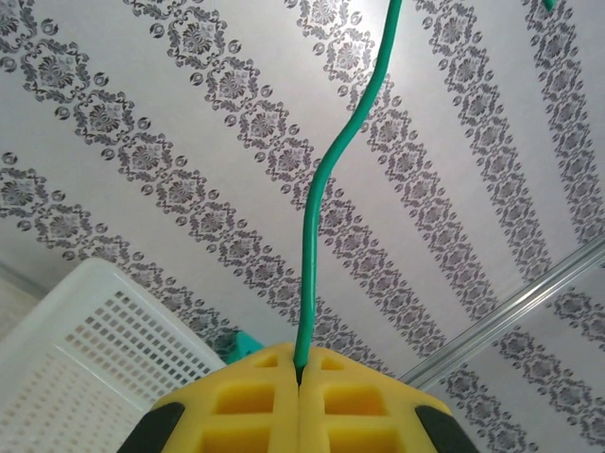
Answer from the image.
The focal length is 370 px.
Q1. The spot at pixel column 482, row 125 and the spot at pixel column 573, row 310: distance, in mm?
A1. 443

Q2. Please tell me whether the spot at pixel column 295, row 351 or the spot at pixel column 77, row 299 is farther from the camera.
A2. spot at pixel column 77, row 299

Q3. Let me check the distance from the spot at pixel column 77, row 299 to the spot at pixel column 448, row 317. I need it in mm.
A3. 666

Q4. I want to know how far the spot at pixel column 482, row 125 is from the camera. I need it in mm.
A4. 560

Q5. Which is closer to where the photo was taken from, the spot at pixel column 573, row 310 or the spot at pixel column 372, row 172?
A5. spot at pixel column 372, row 172

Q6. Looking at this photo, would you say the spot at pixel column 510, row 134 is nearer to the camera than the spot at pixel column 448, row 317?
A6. Yes.

